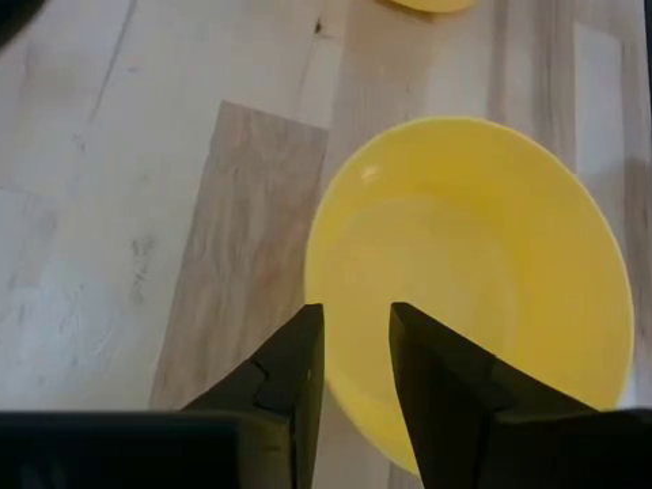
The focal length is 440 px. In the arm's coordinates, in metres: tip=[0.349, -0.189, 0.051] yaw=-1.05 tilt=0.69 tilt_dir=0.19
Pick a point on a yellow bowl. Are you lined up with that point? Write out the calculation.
Yellow bowl: pixel (461, 230)
Going straight down, the gripper lands at: (307, 345)
Offset right in the picture: about 0.067 m
Offset up in the picture: about 0.051 m
Picture right, in the arm's axes = (cos(yaw), sin(yaw)) = (cos(-1.05), sin(-1.05)) = (0.498, -0.867)
Picture up, in the arm's axes = (-sin(yaw), cos(yaw)) = (0.867, 0.498)
Move = offset right * picture right + offset up * picture up = 0.067 * (0.498, -0.867) + 0.051 * (0.867, 0.498) = (0.078, -0.033) m
New position = tip + move = (0.349, -0.189) + (0.078, -0.033) = (0.427, -0.222) m
Distance to move = sqrt(0.078^2 + (-0.033)^2) = 0.085 m
Lined up (within 0.02 m)? 0.085 >= 0.02, so no
